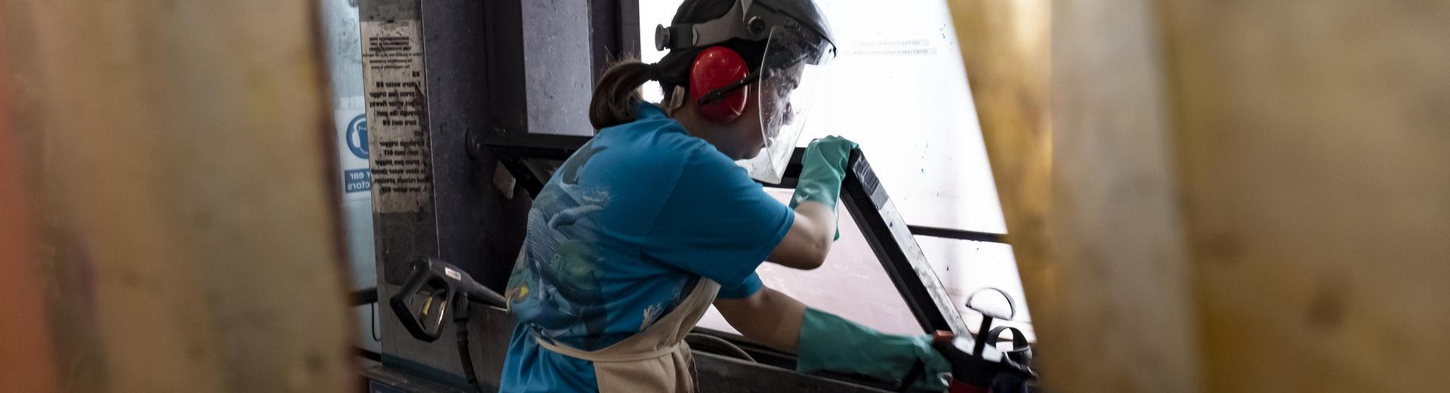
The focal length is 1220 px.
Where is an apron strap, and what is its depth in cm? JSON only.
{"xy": [650, 335], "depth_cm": 175.2}
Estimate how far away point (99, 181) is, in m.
0.990
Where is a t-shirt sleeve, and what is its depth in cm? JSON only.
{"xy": [717, 221], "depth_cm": 158.5}
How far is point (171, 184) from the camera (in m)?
0.952
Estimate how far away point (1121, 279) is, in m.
0.774
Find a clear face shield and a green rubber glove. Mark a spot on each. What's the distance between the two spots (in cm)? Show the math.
Clear face shield: pixel (788, 94), depth ≈ 175.3 cm
Green rubber glove: pixel (822, 173), depth ≈ 175.4 cm
Gap across the image ≈ 12.3 cm
Depth gap = 175.4 - 175.3 = 0.1 cm
Straight-line distance = √(gap across the image² + depth gap²) = √(12.3² + 0.1²) = 12.3 cm
